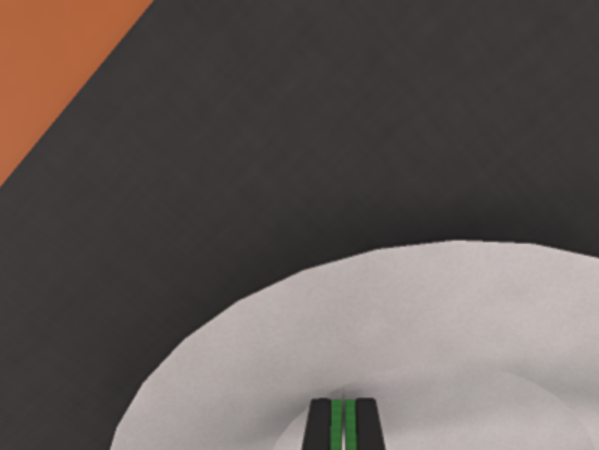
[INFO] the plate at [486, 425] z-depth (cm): 9.9
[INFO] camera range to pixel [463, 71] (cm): 7.7
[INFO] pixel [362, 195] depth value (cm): 8.7
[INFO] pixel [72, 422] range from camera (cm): 11.4
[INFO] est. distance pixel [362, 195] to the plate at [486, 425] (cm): 6.4
